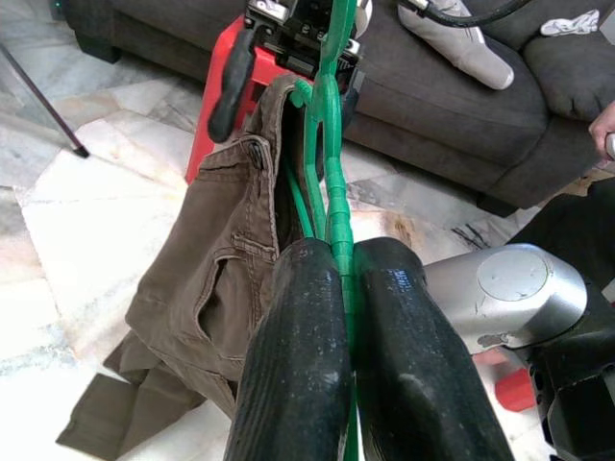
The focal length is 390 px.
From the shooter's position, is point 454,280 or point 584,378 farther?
point 454,280

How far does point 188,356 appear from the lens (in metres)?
0.363

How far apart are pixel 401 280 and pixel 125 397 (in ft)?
2.745

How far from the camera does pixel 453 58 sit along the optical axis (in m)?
1.068

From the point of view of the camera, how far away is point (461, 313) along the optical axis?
315mm

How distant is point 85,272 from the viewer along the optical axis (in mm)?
874

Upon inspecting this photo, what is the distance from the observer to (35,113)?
110.8 cm

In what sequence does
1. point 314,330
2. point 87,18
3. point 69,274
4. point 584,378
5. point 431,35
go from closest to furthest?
point 314,330
point 584,378
point 69,274
point 431,35
point 87,18

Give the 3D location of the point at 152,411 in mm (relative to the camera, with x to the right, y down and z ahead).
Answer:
(-308, 354, 745)

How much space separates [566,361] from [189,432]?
0.698 metres

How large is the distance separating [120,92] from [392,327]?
1473mm

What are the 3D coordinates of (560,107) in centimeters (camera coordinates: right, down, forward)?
(70.7, -34.7, 108.3)

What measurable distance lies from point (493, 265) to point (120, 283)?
82.2cm

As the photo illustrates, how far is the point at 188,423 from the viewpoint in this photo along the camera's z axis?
2.486 ft

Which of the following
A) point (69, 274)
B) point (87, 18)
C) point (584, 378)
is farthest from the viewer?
point (87, 18)

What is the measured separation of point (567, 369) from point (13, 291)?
95.8 cm

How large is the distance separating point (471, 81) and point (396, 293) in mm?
1215

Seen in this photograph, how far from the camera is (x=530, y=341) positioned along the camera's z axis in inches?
11.85

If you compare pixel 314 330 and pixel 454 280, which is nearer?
pixel 314 330

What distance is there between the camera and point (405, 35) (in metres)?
1.086

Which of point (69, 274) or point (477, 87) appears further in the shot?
point (477, 87)

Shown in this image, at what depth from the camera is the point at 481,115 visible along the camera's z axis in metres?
1.131

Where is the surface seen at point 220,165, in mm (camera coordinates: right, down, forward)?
(-68, -49, 292)
